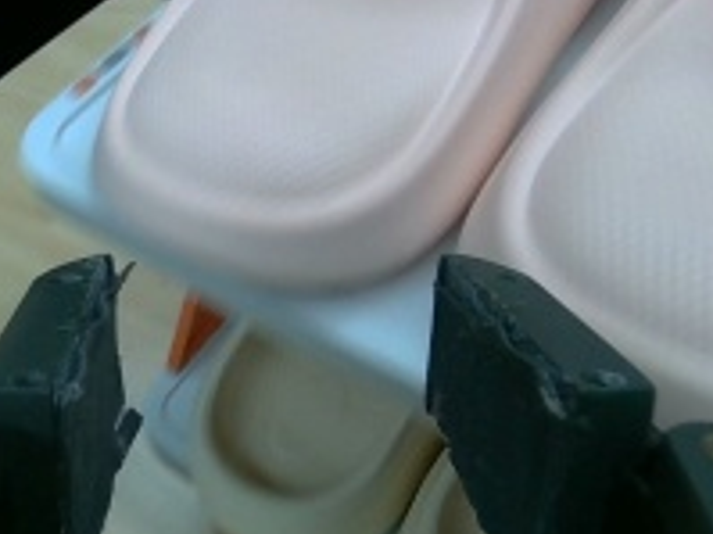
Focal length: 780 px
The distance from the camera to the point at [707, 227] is 7 inches.
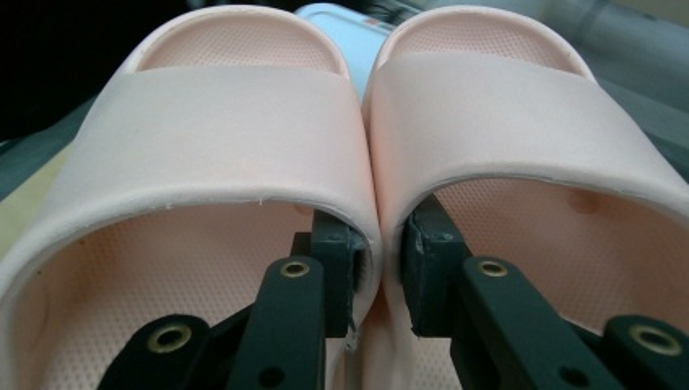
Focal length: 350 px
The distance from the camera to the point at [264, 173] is 3 inches.
